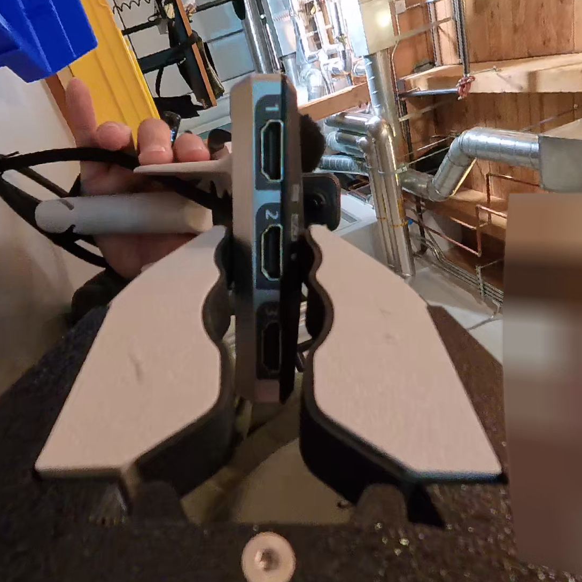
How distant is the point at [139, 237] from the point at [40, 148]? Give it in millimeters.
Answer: 282
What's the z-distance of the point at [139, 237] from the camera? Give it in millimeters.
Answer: 264
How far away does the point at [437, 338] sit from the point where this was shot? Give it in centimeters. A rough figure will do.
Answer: 9
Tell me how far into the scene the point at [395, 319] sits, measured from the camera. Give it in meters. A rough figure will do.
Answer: 0.09
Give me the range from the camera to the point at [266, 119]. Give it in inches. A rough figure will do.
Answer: 4
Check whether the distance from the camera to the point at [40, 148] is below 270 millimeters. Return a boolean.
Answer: False
